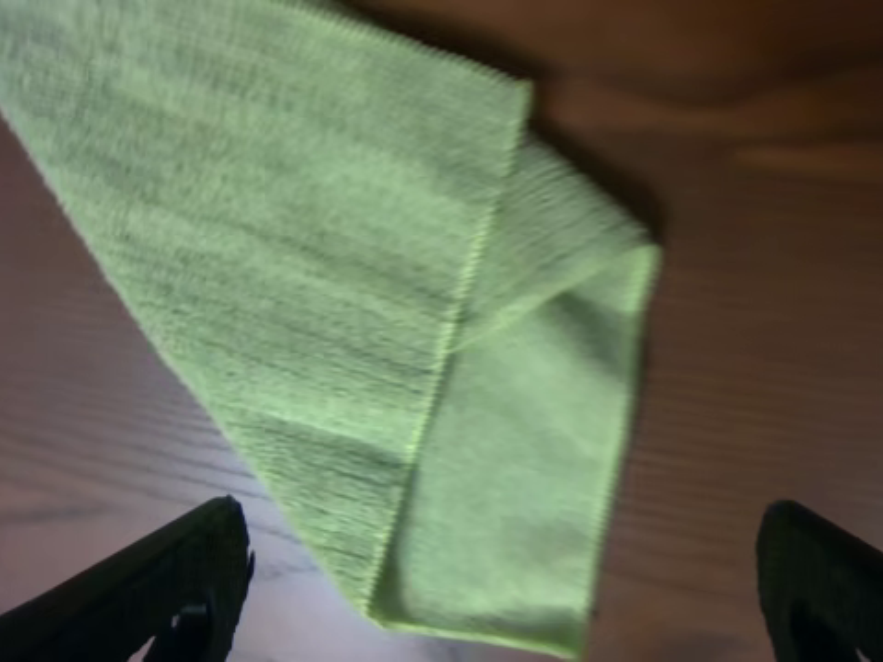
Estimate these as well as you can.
Prompt: Check the distance from my fingertips to the cloth located at (x=379, y=276). Roughly is fine.
Response: Distance is 0.14 m.

